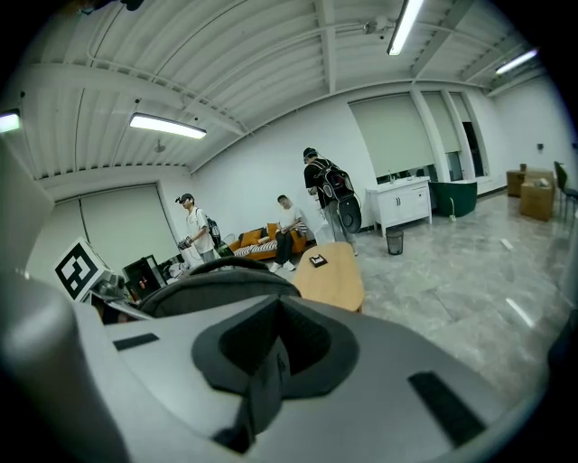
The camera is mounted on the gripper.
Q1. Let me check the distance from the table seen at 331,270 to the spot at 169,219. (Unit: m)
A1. Roughly 3.19 m

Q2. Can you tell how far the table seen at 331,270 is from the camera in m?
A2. Roughly 0.92 m

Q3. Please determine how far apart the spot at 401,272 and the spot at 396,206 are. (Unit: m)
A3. Roughly 1.11 m

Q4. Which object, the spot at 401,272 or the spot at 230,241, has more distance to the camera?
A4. The spot at 230,241

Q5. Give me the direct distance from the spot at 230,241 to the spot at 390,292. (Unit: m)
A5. Roughly 3.13 m

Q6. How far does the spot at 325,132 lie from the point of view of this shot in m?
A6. Roughly 2.03 m

